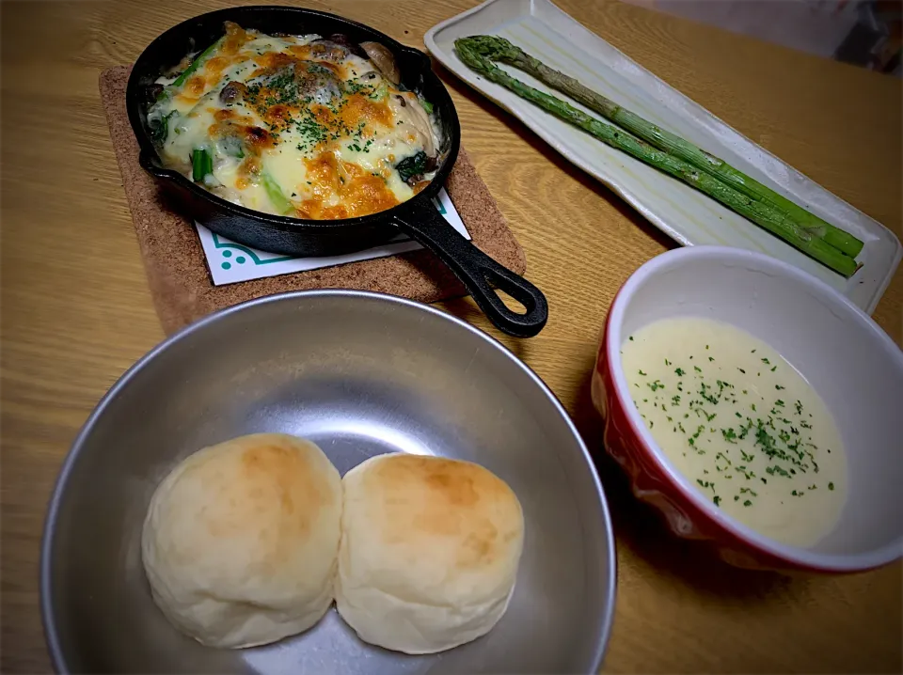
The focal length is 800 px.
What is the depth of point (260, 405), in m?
0.347
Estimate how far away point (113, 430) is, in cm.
29.2
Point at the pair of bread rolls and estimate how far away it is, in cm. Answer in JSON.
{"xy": [331, 546], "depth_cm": 29.9}
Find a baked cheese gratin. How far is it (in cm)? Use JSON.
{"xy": [294, 124], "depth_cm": 40.7}
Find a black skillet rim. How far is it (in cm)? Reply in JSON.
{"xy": [280, 219], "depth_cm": 35.4}
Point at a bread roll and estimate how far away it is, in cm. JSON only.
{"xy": [245, 541], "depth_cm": 28.1}
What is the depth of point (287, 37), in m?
0.455
